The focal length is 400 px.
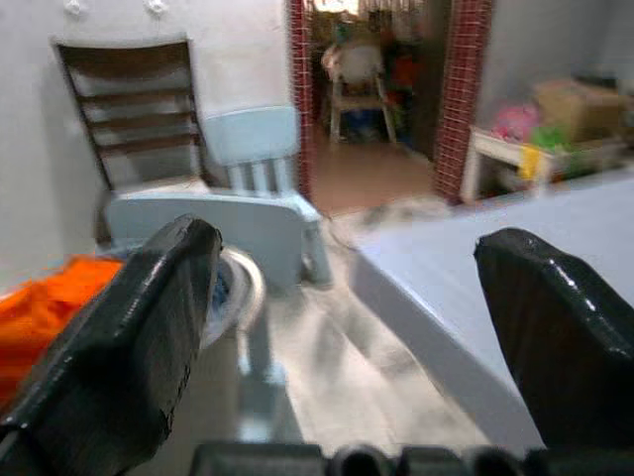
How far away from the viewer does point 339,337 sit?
128.7 cm

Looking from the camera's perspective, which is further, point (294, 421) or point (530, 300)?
point (294, 421)

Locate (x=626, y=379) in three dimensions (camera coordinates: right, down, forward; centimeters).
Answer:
(4.6, 2.2, 5.9)

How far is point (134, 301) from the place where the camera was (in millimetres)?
63

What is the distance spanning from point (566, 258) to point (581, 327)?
1.6 centimetres

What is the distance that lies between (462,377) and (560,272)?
0.634 feet

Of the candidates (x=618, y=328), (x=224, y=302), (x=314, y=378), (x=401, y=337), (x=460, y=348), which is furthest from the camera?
(x=314, y=378)

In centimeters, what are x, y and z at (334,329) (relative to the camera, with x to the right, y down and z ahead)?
(6.0, 32.2, 132.0)

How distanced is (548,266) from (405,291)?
0.215 m

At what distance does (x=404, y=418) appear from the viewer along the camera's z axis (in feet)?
3.340

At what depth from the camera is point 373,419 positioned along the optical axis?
1.018 metres

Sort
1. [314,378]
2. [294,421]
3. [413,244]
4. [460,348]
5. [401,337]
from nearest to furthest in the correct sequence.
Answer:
[460,348], [401,337], [413,244], [294,421], [314,378]

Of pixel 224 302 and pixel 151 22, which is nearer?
pixel 224 302

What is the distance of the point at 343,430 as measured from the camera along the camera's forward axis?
0.992 metres

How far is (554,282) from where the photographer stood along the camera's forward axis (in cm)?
7.3

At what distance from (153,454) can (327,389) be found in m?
1.116

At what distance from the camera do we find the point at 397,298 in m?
0.293

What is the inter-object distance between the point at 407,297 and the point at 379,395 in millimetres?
902

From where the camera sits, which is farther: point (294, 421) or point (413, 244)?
point (294, 421)

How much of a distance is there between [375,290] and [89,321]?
0.882ft

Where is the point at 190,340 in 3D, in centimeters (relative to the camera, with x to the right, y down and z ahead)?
(-2.6, 2.3, 8.4)

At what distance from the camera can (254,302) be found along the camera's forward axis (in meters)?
0.548

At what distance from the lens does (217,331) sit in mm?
476
